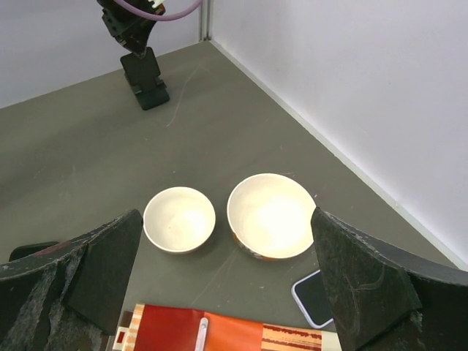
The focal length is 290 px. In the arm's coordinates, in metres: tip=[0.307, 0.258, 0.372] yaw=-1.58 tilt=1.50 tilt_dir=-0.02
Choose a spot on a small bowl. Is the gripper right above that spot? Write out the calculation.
Small bowl: at (179, 217)
Spot straight below the gripper: (196, 325)
Error right in the image ≈ -0.044 m
Error up in the image ≈ 0.172 m
Image right, in the arm's axes = (cos(yaw), sin(yaw)) = (cos(-1.58), sin(-1.58)) = (-0.009, -1.000)
Image up, in the arm's axes = (-sin(yaw), cos(yaw)) = (1.000, -0.009)
Move = error right * image right + error up * image up = -0.044 * (-0.009, -1.000) + 0.172 * (1.000, -0.009) = (0.172, 0.042) m
Goal = tip + move = (0.307, 0.258) + (0.172, 0.042) = (0.479, 0.300) m
Length of the move = sqrt(0.172^2 + 0.042^2) = 0.177 m
Lined up (within 0.02 m)? 0.177 >= 0.02, so no
